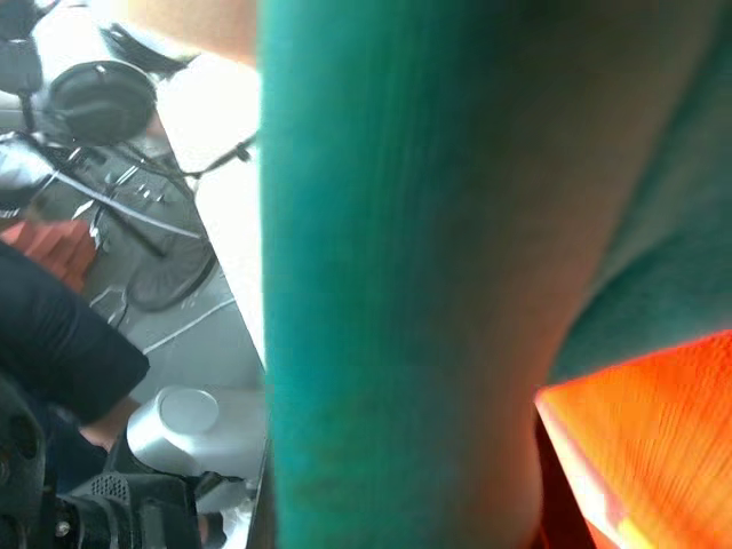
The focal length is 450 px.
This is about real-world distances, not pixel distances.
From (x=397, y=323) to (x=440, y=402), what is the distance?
0.015 meters

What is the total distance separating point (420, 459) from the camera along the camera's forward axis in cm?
6.8

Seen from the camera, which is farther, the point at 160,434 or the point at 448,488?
the point at 160,434

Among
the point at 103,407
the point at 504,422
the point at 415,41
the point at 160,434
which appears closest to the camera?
the point at 415,41

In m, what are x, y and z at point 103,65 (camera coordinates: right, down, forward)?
(-0.162, -0.131, 0.281)

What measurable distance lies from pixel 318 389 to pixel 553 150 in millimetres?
50

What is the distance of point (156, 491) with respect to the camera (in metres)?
0.345

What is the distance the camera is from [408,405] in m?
0.069

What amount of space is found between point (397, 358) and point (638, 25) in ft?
0.188

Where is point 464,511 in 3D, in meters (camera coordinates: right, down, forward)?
(0.017, 0.039, 0.072)

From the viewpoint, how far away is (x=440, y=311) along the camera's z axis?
72 millimetres

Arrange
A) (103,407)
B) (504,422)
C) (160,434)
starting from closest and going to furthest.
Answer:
(504,422), (160,434), (103,407)

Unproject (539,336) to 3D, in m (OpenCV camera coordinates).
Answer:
(0.030, 0.011, 0.076)

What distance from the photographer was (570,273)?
7.7 cm

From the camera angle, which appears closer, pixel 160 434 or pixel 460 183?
pixel 460 183

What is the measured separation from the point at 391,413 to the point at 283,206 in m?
0.035

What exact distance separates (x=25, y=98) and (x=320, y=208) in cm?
31.2

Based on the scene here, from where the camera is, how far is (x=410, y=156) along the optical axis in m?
0.062

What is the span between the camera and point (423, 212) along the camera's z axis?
0.067m

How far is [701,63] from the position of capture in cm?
6.4

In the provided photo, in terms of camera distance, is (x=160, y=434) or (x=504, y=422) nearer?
(x=504, y=422)

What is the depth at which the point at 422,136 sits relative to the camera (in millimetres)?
60

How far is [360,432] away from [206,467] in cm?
38.9
